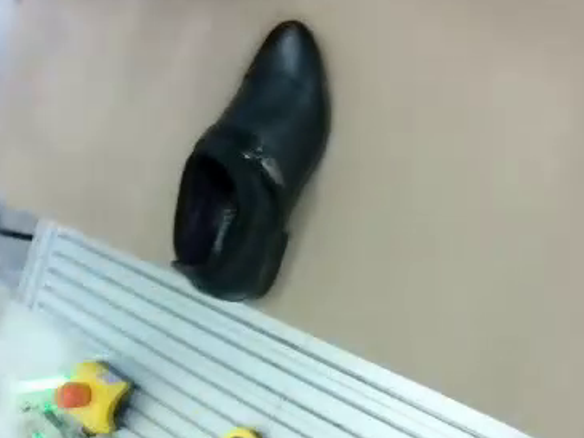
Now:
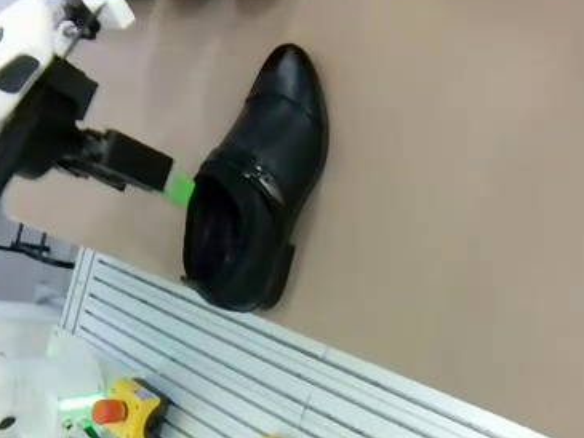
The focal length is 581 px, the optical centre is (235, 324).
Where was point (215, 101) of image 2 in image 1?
[205, 75]
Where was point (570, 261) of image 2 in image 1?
[580, 268]
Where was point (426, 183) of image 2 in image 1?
[434, 177]
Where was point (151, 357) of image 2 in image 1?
[115, 338]
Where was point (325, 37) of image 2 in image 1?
[331, 17]
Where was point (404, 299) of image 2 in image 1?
[405, 296]
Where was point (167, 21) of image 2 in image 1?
out of view
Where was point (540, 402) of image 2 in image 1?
[542, 408]
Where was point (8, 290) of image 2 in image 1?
out of view
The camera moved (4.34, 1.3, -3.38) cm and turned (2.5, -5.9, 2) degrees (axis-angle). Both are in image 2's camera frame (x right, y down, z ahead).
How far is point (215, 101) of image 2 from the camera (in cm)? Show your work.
Same point in image 1: (205, 75)
Lens distortion: too large to triangulate
Estimated depth ≈ 63.6 cm
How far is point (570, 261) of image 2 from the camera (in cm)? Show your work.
Same point in image 1: (580, 268)
Lens distortion: too large to triangulate
Estimated depth ≈ 40.0 cm
